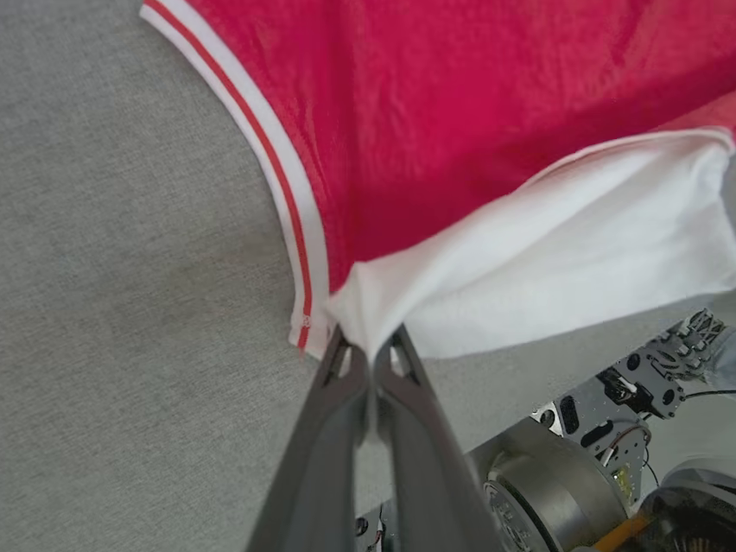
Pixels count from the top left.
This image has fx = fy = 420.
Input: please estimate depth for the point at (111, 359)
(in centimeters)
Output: 18.3 cm.
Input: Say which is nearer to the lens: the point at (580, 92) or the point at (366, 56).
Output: The point at (366, 56).
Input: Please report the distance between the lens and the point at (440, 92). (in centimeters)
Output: 19.3 cm.
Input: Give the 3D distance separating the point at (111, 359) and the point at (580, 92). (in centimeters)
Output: 26.1 cm.
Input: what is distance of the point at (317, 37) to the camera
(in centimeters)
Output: 17.4 cm.
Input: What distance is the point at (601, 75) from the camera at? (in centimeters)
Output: 22.1 cm.
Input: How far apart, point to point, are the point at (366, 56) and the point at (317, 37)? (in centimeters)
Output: 2.1 cm.
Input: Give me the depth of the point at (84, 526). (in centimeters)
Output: 19.6 cm.
